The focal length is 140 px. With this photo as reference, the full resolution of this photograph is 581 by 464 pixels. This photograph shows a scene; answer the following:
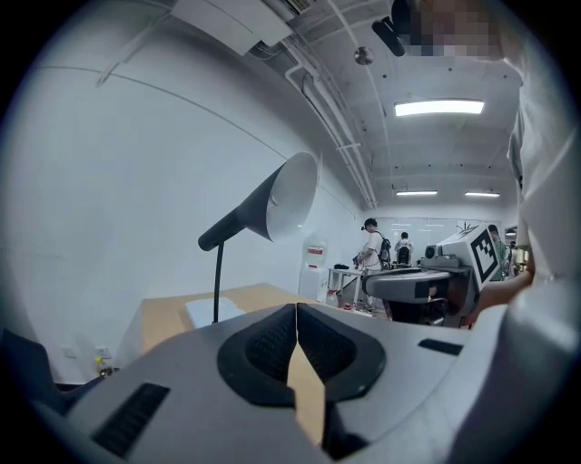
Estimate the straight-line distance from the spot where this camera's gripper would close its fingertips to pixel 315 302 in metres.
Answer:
0.960

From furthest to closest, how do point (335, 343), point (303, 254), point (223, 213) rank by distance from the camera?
point (303, 254), point (223, 213), point (335, 343)

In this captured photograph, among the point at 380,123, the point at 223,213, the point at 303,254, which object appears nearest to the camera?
the point at 223,213

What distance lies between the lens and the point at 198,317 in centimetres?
47.0

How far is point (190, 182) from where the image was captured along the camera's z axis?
29.86 inches

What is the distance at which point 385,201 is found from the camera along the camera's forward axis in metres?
4.113

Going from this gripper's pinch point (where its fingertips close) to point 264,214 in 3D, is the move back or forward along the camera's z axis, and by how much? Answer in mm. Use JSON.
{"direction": "forward", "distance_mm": 84}

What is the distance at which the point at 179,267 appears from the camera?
0.728 meters

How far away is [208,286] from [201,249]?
0.285 metres

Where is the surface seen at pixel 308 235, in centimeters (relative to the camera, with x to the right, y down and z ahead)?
(21.2, 2.4, 187.1)

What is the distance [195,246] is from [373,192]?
3808 millimetres

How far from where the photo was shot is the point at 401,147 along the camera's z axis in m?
2.390

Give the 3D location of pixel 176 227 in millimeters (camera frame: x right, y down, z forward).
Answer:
(-737, -35, 714)

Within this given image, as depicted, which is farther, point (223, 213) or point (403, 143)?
point (403, 143)

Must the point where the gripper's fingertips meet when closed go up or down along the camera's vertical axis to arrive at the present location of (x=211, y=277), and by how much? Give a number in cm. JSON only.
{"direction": "down", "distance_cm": 27.6}

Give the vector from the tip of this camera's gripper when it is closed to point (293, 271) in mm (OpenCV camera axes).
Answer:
(2, 416, 1537)

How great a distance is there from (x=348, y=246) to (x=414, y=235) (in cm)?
247.1

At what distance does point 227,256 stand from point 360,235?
14.234 feet

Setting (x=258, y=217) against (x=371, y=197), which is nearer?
(x=258, y=217)

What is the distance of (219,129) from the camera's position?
851mm

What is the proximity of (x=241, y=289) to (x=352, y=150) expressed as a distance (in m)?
2.654

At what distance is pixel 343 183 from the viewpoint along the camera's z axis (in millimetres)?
2966

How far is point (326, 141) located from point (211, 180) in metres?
2.312

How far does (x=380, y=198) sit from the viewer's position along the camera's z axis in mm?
4202

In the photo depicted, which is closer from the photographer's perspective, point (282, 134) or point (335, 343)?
point (335, 343)

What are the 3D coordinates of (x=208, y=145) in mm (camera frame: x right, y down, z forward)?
(-624, -653, 813)

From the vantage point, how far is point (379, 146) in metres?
2.640
